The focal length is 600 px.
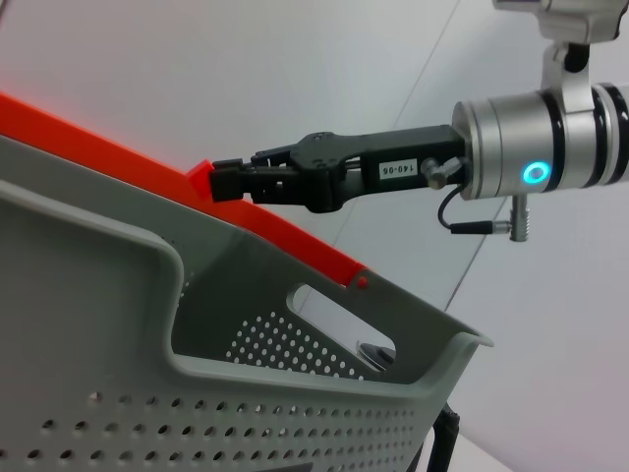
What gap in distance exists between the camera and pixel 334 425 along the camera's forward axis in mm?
275

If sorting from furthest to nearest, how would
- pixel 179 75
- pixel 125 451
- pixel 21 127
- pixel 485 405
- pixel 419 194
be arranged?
pixel 485 405 > pixel 419 194 > pixel 179 75 > pixel 21 127 > pixel 125 451

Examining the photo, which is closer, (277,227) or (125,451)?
(125,451)

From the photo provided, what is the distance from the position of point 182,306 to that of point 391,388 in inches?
10.13

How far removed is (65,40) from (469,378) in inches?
29.95

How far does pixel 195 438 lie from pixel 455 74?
1.895 ft

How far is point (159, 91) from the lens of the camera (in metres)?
0.438

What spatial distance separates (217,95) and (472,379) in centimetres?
64.7

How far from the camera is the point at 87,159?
41.4 centimetres

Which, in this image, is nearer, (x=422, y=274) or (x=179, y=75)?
(x=179, y=75)

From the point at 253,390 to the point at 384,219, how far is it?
51.3cm

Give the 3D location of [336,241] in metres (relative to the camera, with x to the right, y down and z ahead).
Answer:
(0.032, 0.002, 0.665)

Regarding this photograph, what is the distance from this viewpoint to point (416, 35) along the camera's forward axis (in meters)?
0.609

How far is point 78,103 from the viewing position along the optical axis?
0.402 m

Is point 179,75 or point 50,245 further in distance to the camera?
point 179,75

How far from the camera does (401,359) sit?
0.425 meters

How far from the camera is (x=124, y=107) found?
1.394 feet

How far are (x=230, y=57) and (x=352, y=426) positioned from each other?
0.303 m

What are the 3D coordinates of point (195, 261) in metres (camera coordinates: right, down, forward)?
(-0.094, 0.018, 0.500)

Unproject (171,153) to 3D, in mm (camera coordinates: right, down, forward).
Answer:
(-106, -67, 467)

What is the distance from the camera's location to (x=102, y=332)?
170mm

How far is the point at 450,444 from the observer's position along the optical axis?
51.9 centimetres

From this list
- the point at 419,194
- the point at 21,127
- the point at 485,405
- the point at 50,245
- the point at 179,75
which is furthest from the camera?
the point at 485,405
